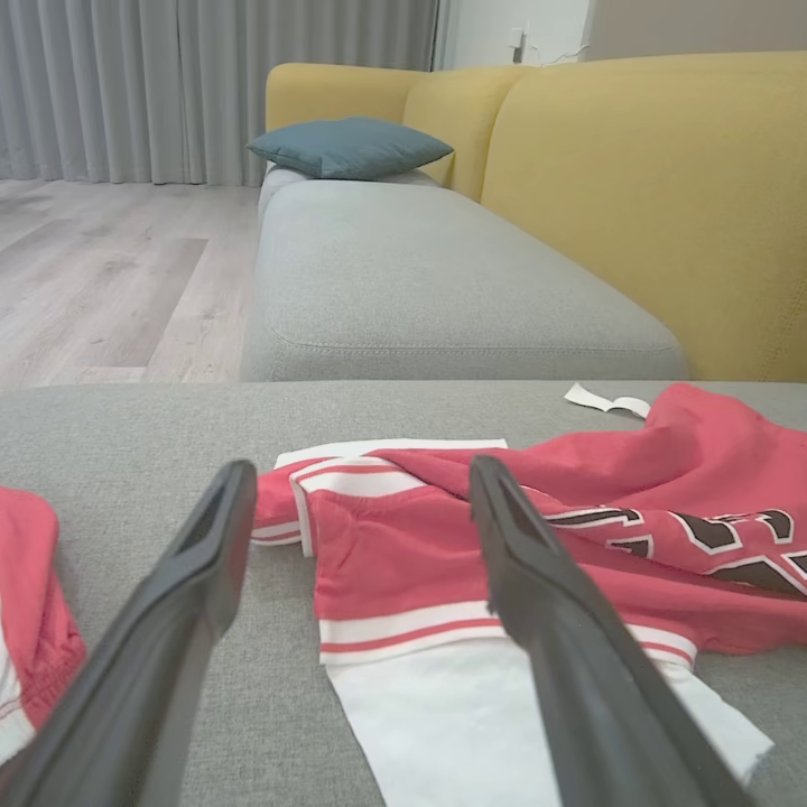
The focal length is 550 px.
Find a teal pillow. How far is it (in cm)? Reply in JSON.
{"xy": [356, 147], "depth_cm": 157.7}
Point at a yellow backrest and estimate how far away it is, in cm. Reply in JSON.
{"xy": [795, 194], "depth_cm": 59.0}
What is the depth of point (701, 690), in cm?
19.8
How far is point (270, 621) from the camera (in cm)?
24.1
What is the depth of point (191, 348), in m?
1.37
